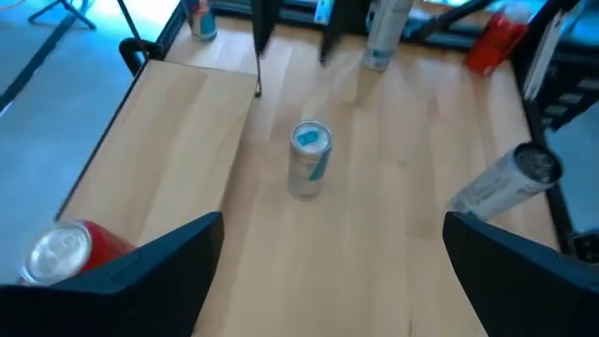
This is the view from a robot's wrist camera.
Which gripper side, left or right, should face away from the silver lid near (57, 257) for a sideways push, as the camera sees it?
1) right
2) left
1
From the camera's view, does the silver lid add to the count of things on the gripper's left side?
1) yes
2) no
1
